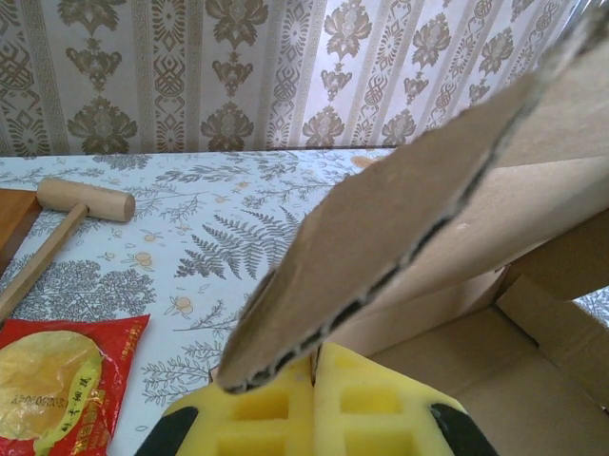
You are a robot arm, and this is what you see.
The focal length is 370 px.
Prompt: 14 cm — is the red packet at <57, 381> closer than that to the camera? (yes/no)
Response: no

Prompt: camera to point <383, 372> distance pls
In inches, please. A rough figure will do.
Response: 3 in

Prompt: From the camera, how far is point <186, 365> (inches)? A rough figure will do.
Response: 10 in

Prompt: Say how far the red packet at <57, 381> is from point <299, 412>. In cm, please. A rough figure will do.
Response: 21 cm

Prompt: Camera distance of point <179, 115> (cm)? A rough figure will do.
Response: 44 cm

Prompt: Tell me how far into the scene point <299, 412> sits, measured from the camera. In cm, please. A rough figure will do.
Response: 6 cm

